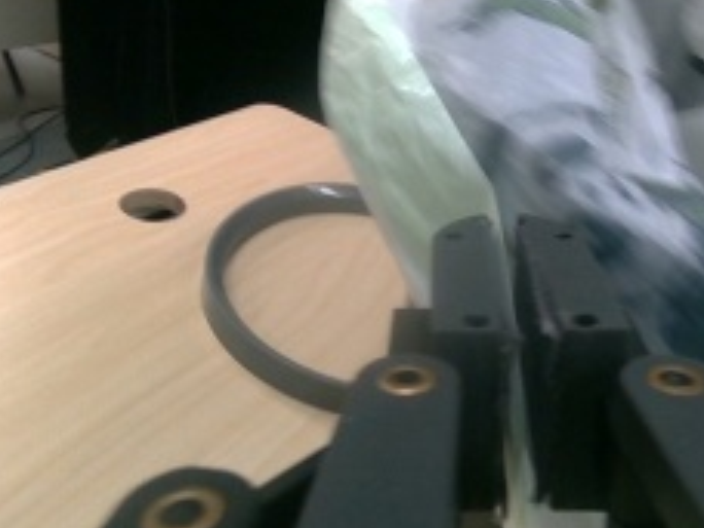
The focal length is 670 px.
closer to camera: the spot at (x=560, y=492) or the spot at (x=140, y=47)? the spot at (x=560, y=492)
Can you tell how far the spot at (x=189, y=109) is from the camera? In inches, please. 67.9 in
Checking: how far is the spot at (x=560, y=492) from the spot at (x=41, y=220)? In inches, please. 19.8 in
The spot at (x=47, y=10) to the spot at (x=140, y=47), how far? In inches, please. 11.1 in
